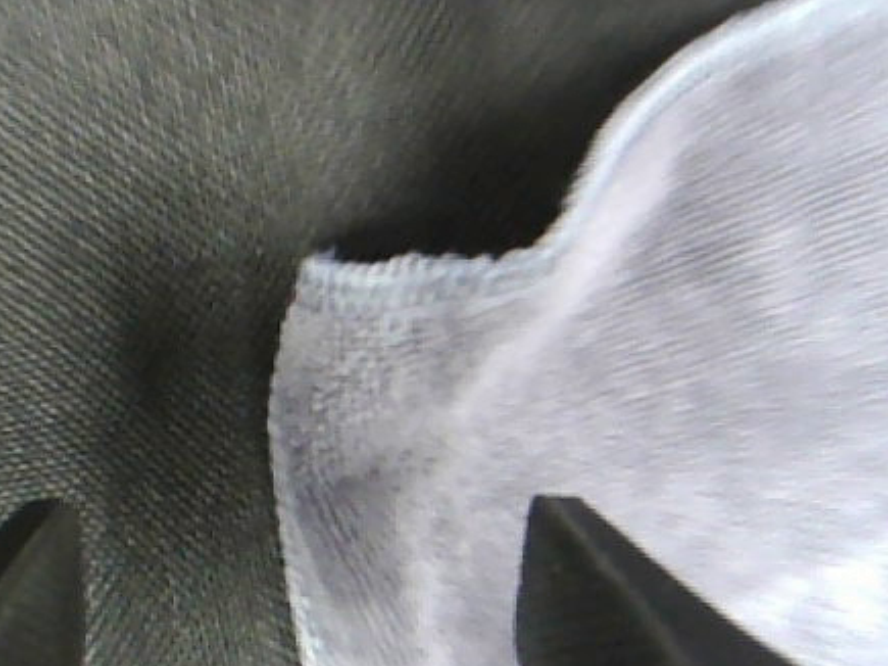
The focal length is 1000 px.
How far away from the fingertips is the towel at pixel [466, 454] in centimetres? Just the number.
4.1
